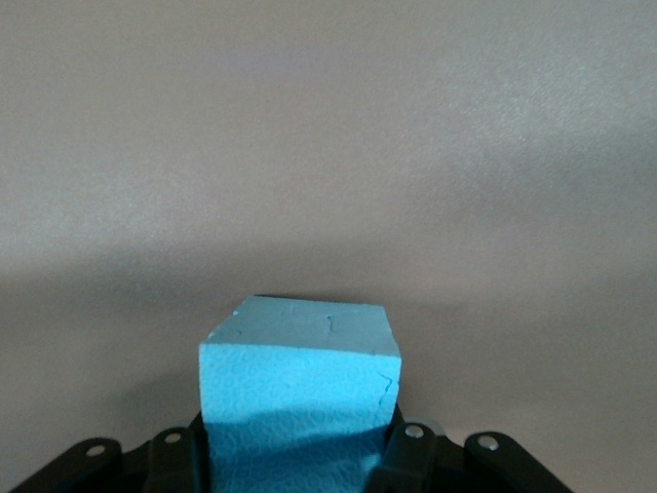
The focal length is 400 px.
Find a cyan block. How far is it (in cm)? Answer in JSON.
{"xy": [300, 375], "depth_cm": 11.6}
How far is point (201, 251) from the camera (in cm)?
17.5
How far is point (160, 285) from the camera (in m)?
0.178
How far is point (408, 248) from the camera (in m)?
0.168
